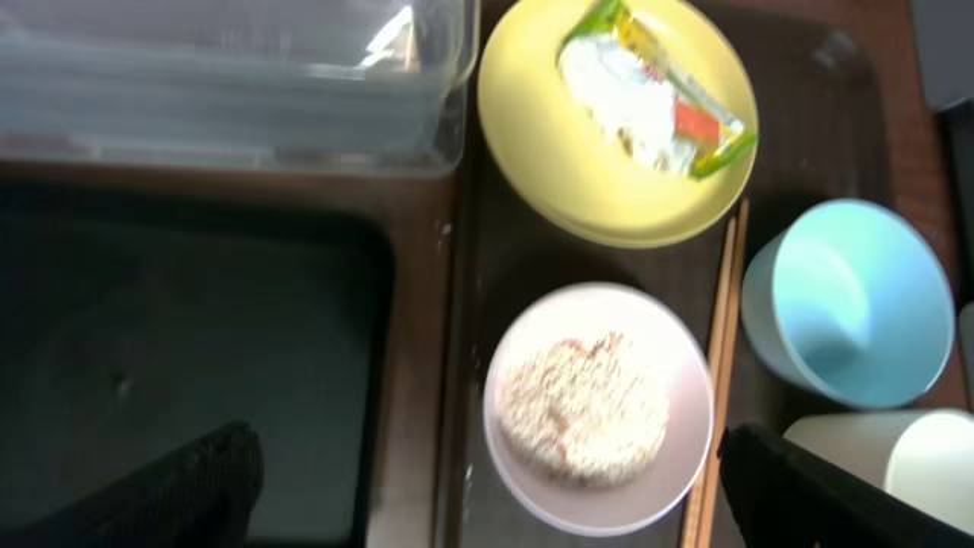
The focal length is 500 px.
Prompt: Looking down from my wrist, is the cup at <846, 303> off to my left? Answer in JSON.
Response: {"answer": false}

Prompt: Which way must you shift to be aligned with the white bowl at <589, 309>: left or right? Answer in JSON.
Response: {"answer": "right"}

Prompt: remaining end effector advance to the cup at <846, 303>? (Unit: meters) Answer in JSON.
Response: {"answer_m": 0.216}

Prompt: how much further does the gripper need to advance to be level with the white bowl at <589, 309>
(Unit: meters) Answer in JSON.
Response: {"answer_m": 0.164}

